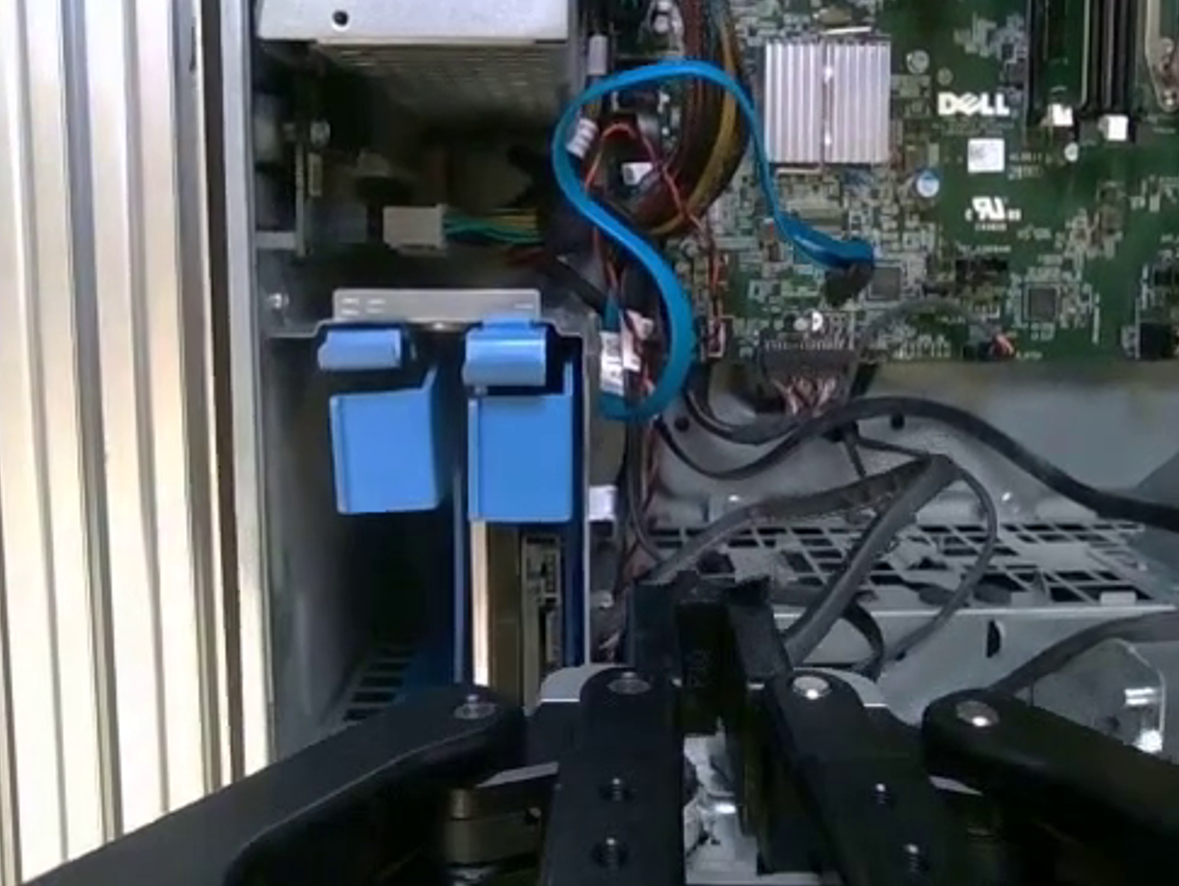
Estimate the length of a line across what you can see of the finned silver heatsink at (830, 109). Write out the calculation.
True size ≈ 4.4 cm
Edge pixels: (830, 37), (830, 163)
Size in the image = 163 - 37 = 126 px
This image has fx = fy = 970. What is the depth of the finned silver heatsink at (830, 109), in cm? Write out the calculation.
Depth = focal length × true size / size in the image = 970 × 4.4 / 126 = 33.9 cm
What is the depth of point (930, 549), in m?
0.329
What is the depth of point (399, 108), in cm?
26.9
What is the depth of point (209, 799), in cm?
8.5
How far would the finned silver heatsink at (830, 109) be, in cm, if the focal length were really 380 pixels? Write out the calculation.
Depth = focal length × true size / size in the image = 380 × 4.4 / 126 = 13.3 cm
